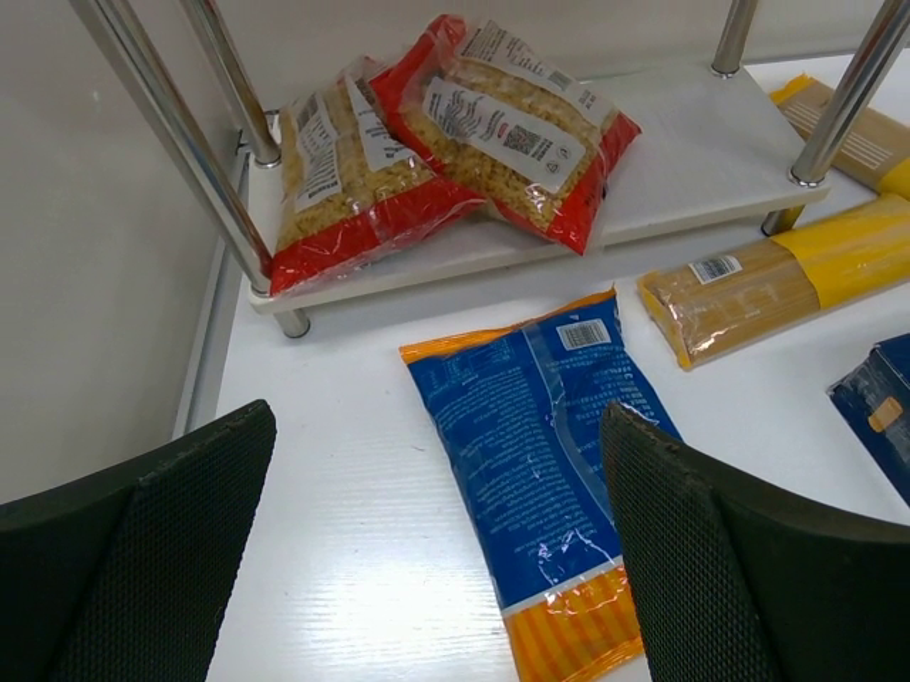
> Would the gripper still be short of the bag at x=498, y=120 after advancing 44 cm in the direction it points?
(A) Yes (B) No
B
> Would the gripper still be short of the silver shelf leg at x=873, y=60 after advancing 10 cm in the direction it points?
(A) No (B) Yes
B
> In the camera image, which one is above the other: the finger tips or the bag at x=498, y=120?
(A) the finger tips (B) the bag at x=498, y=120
B
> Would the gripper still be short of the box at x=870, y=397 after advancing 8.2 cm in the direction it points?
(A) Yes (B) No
A
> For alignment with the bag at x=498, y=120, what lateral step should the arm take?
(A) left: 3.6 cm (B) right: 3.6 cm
B
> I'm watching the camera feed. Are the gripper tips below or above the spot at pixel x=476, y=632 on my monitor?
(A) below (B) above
B
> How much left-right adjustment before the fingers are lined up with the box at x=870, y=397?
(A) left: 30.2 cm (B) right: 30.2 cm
B
